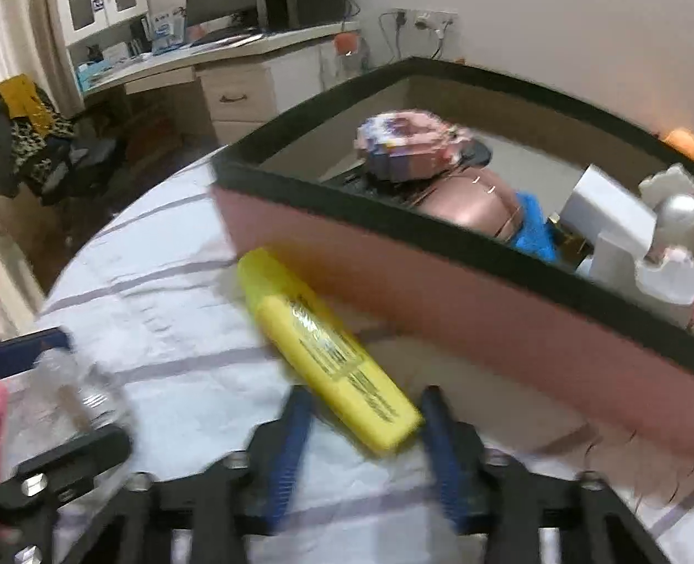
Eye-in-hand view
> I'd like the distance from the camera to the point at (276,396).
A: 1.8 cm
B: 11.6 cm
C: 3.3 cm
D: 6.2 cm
B
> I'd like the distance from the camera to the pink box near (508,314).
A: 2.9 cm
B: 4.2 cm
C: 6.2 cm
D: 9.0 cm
D
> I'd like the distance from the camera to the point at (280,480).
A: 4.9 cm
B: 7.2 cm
B
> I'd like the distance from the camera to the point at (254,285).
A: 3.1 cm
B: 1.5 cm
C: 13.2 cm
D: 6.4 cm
C
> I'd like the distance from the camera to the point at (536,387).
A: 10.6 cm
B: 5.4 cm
A
